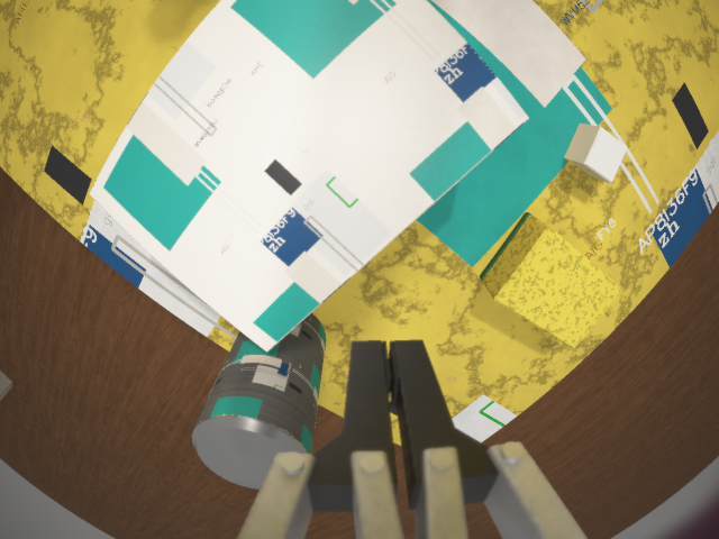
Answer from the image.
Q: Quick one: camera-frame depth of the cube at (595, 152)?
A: ~0.187 metres
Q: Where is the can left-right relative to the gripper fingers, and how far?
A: 0.056 metres to the left
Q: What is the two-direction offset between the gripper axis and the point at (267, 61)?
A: 0.043 metres to the left / 0.091 metres up
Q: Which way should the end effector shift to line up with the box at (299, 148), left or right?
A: Left
